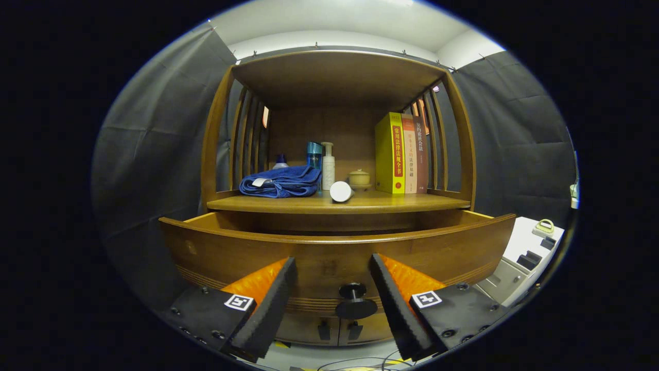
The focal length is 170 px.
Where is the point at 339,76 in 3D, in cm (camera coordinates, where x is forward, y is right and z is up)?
(38.2, 1.6, 38.8)

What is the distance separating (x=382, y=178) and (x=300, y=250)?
46.0 cm

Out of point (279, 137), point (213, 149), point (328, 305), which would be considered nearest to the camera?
point (328, 305)

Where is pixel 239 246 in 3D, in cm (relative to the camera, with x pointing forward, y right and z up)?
(15.7, -10.5, -6.8)

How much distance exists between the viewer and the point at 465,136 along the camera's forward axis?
0.27 metres

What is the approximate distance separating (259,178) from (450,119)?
1238mm

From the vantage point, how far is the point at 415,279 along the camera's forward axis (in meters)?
0.10

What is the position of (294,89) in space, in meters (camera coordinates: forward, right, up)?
(0.448, -0.131, 0.389)

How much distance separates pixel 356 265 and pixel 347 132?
1.911 ft

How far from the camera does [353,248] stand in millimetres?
154

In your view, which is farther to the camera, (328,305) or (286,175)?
(286,175)

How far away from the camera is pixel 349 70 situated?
345mm

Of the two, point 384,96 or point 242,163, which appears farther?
point 384,96

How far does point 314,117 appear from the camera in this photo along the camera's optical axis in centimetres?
61.2

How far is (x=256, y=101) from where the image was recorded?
0.45m

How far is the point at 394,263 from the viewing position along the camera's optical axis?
12.4 centimetres

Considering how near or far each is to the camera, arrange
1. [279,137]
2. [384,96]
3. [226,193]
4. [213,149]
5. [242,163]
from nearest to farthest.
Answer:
[213,149], [226,193], [242,163], [384,96], [279,137]

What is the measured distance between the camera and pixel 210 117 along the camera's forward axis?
26.1 cm

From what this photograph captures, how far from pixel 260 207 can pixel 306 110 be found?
0.53 m

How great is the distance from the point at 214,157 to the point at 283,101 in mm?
392

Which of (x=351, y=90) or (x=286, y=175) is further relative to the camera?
(x=351, y=90)

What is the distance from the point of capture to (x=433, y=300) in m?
0.06

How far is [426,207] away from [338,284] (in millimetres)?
219
